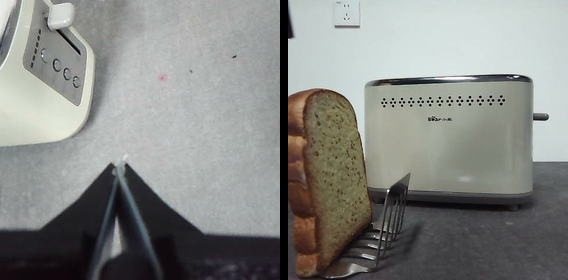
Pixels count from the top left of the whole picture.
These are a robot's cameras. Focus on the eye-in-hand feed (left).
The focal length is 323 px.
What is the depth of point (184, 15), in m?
0.43
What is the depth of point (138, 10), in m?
0.47
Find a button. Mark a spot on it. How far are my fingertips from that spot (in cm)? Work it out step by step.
Where the fingertips would meet: pixel (124, 169), depth ≈ 13.4 cm
Button: pixel (62, 15), depth ≈ 32.6 cm
Ahead = object depth − fingertip depth = 32.6 − 13.4 = 19.2 cm
Right of the fingertips ≈ -6.2 cm
Down from the fingertips ≈ -11.8 cm
Distance = √(ahead² + right² + down²) = √(19.2² + (-6.2)² + (-11.8)²) = 23.4 cm
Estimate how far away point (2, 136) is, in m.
0.40
